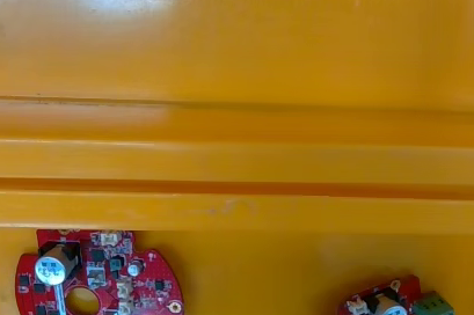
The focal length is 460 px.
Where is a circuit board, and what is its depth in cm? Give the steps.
Position in the image: (145, 310)
Edge pixels: (17, 298), (183, 305)
Apparent span = √((183 − 17)² + (305 − 298)²) = 166 px
Actual span ≈ 9.0 cm
Depth = focal length × actual span / apparent span = 460 × 9.0 / 166 = 24.9 cm
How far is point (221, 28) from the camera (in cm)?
21.3
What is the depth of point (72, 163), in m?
0.16
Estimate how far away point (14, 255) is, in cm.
23.8
